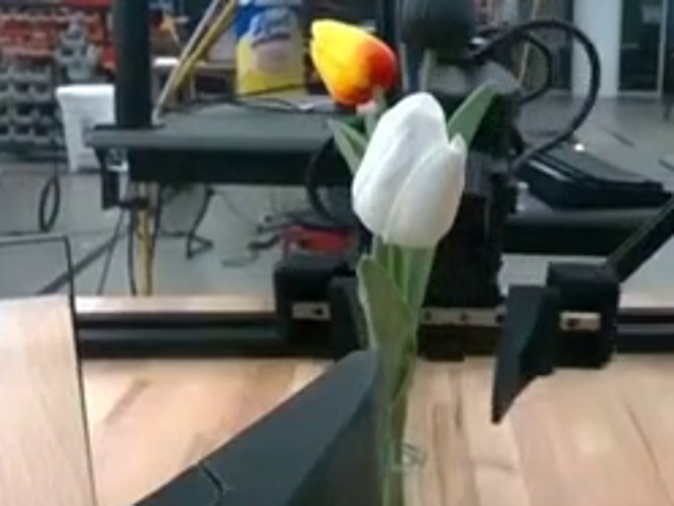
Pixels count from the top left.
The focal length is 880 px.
1. Is pixel (210, 442) set back farther from the camera than pixel (256, 360)? (yes/no)
No.
2. Estimate the camera's range to pixel (164, 355). Report lengths in m.
It's roughly 0.793 m from the lens.
3. How far away does pixel (509, 428) sit from the point where this was shot (m)?
It's about 0.613 m away.
4. Pixel (281, 150) vs pixel (501, 58): is the first one farther from the camera? (yes/no)
Yes.
5. Camera-to-pixel (547, 227) range (m)?
Depth: 0.952 m.
6. Pixel (164, 355) from pixel (210, 442), distance (m)?
I'd say 0.177 m.
7. How far does pixel (256, 360) sit from pixel (501, 58) (m)?
Looks like 0.369 m.
